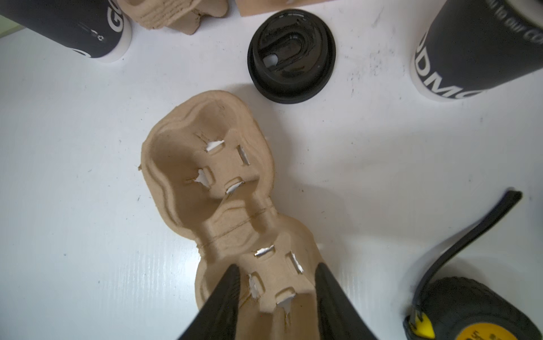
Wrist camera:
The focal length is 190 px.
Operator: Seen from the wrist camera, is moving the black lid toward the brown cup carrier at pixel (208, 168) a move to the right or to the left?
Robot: left
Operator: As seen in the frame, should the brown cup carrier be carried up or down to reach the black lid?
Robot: up
